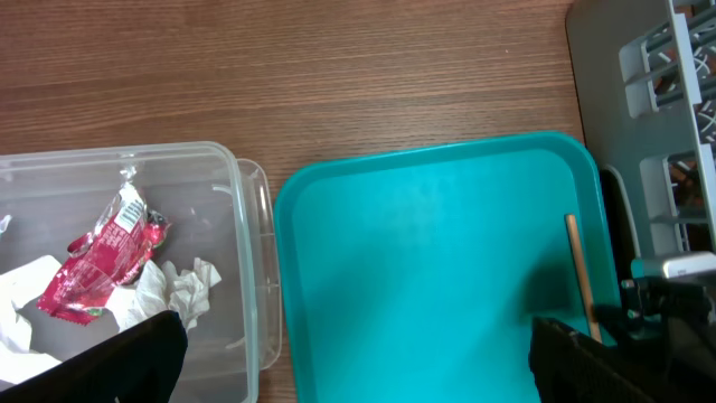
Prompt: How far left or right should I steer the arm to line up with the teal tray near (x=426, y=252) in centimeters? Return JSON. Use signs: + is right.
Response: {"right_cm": 6.4}

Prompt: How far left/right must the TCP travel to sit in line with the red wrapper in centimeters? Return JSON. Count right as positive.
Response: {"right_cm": -20.5}

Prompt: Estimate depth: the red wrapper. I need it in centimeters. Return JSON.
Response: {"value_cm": 29.7}

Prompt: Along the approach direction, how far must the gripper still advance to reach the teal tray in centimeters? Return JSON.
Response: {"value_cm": 21.5}

